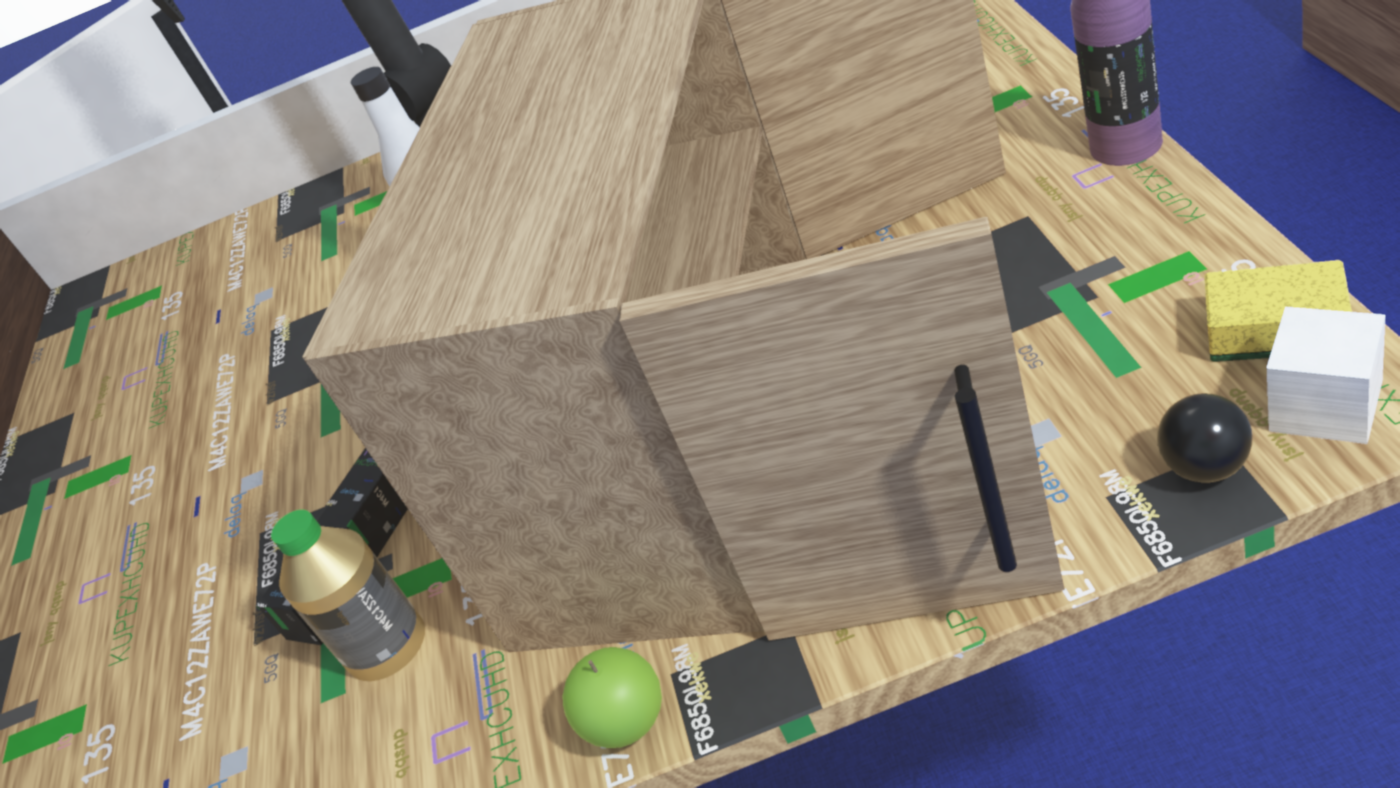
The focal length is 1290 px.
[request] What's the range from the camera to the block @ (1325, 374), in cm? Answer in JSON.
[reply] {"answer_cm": 78.6}
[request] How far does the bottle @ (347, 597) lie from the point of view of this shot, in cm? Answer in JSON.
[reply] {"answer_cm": 87.8}
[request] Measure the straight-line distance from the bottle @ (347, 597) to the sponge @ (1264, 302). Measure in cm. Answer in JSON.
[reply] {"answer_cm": 65.6}
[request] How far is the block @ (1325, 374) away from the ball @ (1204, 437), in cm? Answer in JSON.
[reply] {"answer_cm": 8.2}
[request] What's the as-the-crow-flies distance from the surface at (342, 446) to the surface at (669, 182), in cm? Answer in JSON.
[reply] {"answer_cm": 38.9}
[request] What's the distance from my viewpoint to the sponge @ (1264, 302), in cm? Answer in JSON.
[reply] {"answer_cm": 87.5}
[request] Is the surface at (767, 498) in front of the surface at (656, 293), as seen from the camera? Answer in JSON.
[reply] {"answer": true}
